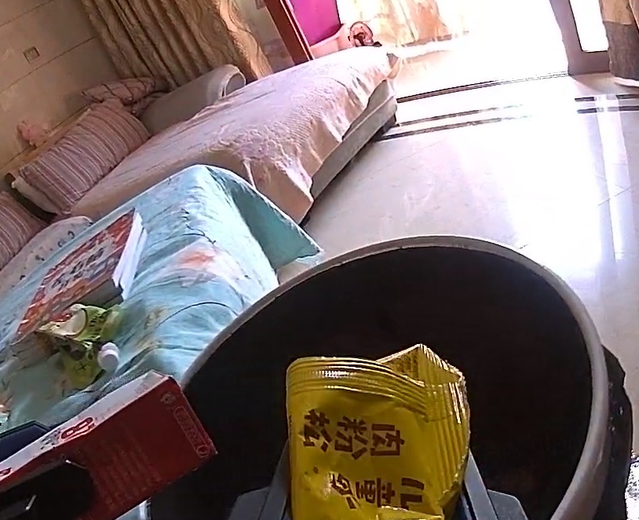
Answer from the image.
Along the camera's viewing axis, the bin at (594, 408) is 0.12 meters out.
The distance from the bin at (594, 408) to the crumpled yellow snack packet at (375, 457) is 0.08 meters.
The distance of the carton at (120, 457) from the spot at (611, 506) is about 0.16 meters.
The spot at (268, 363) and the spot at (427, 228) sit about 1.08 meters from each other.
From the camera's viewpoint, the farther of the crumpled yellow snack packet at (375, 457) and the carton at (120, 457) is the carton.
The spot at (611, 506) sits 0.12 meters from the camera.
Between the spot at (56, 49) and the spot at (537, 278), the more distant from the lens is the spot at (56, 49).
